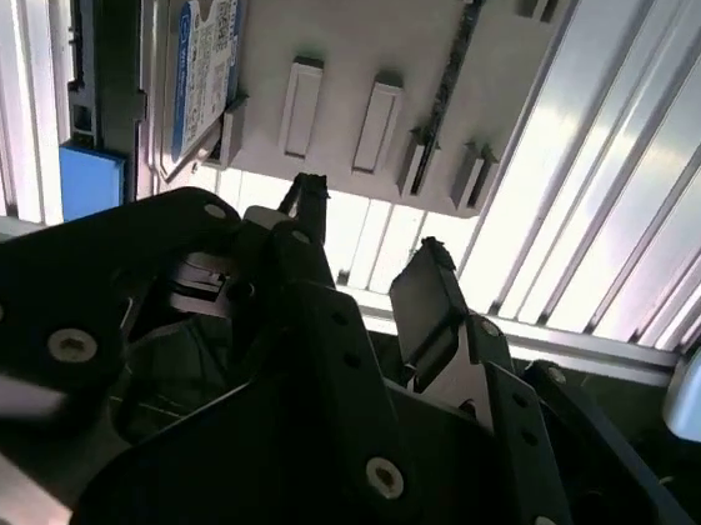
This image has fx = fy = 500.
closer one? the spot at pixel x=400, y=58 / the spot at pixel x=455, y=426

Looks like the spot at pixel x=455, y=426.

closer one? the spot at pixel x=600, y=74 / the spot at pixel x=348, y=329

Looks like the spot at pixel x=348, y=329.

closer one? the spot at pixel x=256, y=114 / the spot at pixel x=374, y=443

Looks like the spot at pixel x=374, y=443.

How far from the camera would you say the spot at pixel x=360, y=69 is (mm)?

Estimated at 283 millimetres.

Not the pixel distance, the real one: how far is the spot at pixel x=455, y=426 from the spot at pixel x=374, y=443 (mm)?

26 millimetres or so.

